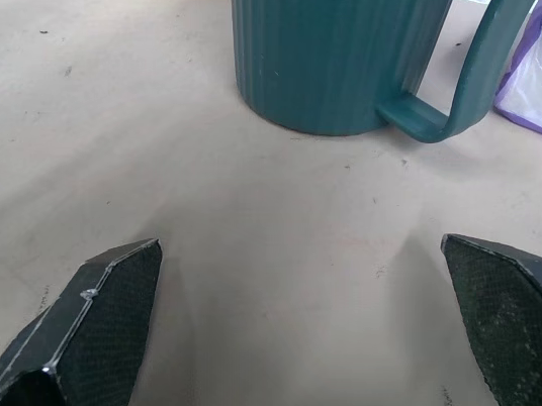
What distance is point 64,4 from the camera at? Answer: About 218 mm
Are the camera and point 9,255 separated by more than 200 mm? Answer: No
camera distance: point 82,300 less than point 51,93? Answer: Yes
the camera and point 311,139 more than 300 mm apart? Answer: No
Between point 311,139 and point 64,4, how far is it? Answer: About 174 mm
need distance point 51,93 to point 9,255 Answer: About 81 mm
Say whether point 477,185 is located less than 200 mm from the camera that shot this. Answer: Yes
